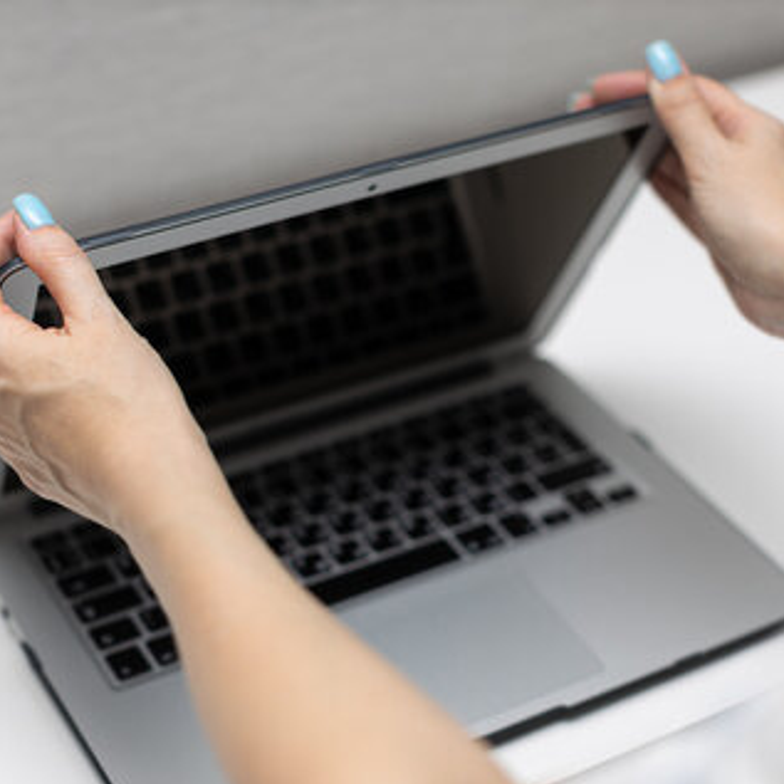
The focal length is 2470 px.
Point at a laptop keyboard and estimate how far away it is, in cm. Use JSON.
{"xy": [362, 515], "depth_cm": 106.3}
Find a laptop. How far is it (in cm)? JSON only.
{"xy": [384, 458], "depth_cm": 109.7}
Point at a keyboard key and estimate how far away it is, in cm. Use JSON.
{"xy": [384, 572], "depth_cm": 103.2}
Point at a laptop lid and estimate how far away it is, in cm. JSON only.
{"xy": [354, 273], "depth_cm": 110.5}
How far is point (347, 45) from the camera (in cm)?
131.6
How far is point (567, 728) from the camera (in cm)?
98.8
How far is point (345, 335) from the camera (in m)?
1.116
